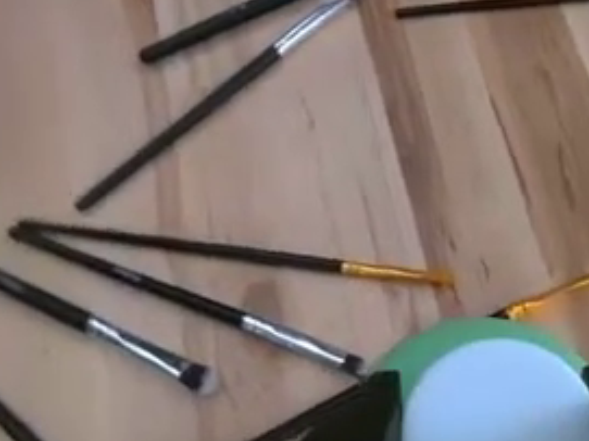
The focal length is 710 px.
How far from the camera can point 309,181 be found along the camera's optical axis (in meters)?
0.292

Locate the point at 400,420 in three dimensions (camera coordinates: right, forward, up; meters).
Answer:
(0.014, 0.090, -0.026)

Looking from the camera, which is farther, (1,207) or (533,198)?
(1,207)

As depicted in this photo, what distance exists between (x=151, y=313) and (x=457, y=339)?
184 millimetres

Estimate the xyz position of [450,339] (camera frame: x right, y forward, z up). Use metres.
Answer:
(0.027, 0.119, -0.021)

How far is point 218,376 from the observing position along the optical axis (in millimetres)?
267

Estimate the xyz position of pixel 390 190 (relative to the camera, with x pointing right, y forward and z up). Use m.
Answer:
(0.039, 0.284, 0.012)

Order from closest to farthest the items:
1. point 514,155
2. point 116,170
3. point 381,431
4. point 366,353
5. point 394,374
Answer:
point 381,431, point 394,374, point 366,353, point 514,155, point 116,170

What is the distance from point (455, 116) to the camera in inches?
11.47

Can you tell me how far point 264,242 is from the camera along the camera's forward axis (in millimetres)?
285

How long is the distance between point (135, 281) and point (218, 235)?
0.035 meters

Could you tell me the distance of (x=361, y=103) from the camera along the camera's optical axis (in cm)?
30.2

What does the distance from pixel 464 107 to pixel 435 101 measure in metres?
0.012

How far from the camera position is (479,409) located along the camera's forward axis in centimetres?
9.1

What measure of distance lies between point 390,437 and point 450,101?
233mm

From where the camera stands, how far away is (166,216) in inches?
11.74

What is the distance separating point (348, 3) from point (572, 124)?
0.114m

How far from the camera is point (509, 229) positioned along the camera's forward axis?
267 millimetres

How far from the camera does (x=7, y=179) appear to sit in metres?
0.319

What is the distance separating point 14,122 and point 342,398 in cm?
18.7

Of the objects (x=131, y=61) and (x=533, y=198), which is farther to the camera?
(x=131, y=61)

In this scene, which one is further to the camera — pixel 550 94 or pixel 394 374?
pixel 550 94

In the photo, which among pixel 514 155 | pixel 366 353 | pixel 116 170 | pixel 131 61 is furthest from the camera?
pixel 131 61
